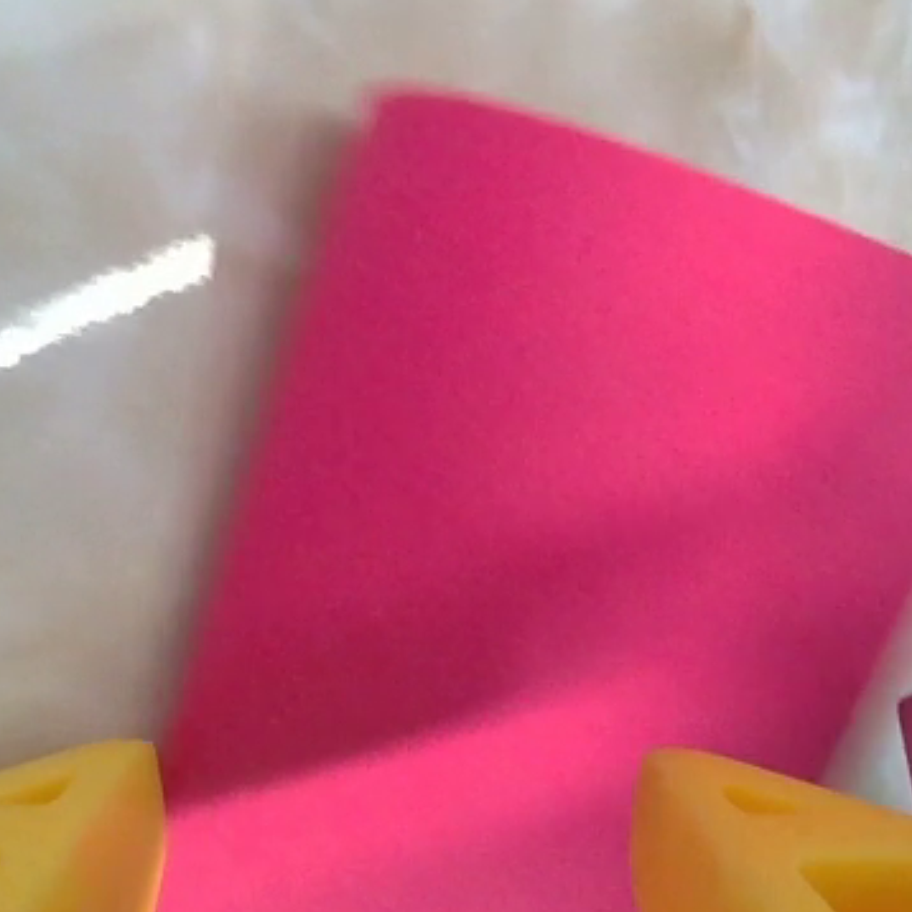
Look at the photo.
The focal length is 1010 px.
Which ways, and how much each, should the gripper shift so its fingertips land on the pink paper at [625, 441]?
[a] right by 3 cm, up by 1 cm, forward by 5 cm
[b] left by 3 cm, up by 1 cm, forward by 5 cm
a
